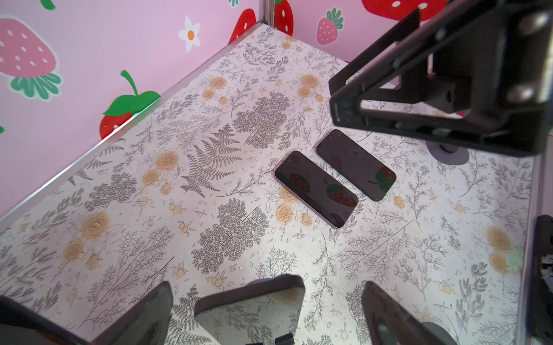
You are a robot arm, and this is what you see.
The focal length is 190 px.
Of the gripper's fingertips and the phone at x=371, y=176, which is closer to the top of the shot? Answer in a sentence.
The phone at x=371, y=176 is nearer the top of the shot than the gripper's fingertips.
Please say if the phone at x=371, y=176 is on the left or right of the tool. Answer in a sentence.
The phone at x=371, y=176 lies to the gripper's right.
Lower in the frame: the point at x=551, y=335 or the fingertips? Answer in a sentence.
In the frame, the point at x=551, y=335 appears lower than the fingertips.
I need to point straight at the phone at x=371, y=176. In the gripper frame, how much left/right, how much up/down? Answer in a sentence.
To center the phone at x=371, y=176 on the tool axis, the gripper moves 0.18 m right and 0.06 m down.
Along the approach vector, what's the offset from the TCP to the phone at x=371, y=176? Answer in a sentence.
Along the gripper's pointing direction, the phone at x=371, y=176 lies ahead of the fingertips by 0.25 m.
